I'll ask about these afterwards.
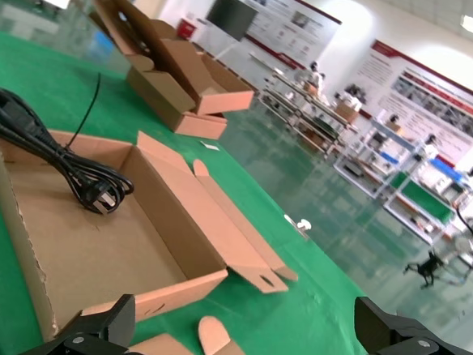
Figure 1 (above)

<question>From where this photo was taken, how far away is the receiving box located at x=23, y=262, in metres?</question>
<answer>0.26</answer>
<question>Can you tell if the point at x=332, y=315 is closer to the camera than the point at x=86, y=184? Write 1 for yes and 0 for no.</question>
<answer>0</answer>
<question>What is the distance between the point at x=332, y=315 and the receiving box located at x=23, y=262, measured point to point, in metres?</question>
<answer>0.42</answer>
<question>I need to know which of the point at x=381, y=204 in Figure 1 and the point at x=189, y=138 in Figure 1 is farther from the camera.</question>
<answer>point at x=381, y=204 in Figure 1</answer>
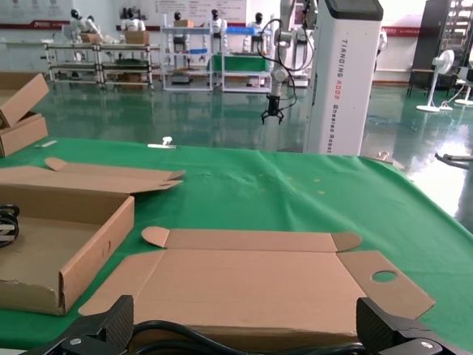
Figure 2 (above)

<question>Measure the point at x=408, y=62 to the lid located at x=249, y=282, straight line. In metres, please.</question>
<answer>5.36</answer>
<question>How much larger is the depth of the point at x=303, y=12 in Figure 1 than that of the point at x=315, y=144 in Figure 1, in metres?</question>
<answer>0.73</answer>
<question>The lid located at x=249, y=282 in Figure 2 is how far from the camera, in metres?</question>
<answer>0.34</answer>
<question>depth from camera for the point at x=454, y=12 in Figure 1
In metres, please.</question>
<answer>4.04</answer>
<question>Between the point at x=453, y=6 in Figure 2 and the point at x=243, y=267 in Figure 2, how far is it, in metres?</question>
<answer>5.03</answer>
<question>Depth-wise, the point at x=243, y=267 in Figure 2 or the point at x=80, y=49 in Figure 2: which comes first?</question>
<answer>point at x=243, y=267 in Figure 2</answer>
